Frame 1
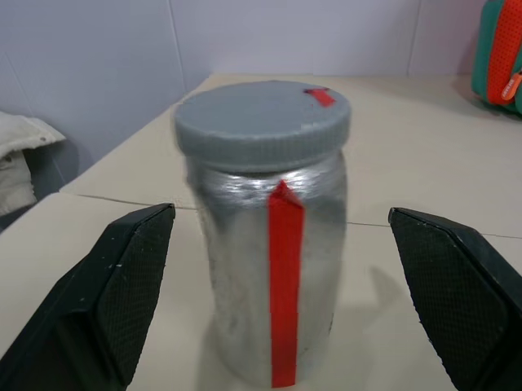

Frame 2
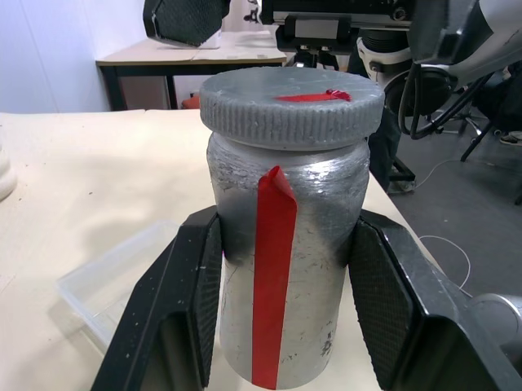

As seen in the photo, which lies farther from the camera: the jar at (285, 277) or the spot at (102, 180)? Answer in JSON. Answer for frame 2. {"estimate": "spot at (102, 180)"}
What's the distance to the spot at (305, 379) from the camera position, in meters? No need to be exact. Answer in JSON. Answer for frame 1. {"estimate_m": 0.13}
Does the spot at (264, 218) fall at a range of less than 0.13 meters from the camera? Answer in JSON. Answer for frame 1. {"estimate": true}
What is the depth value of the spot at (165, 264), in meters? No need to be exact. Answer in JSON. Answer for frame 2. {"estimate_m": 0.07}
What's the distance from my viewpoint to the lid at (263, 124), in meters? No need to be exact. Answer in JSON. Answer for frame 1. {"estimate_m": 0.08}
